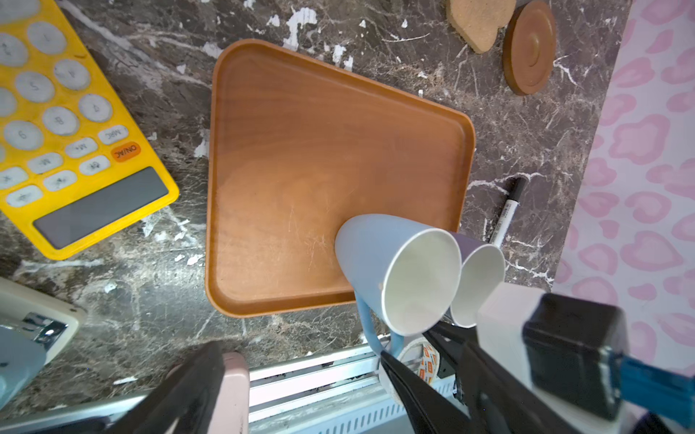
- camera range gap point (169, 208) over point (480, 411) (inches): 5
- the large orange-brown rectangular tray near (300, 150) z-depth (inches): 9
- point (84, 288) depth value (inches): 7
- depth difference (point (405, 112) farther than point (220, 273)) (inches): 2
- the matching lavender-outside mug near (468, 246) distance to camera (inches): 10
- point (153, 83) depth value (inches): 7
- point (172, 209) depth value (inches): 8
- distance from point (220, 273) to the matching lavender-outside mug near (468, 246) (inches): 9
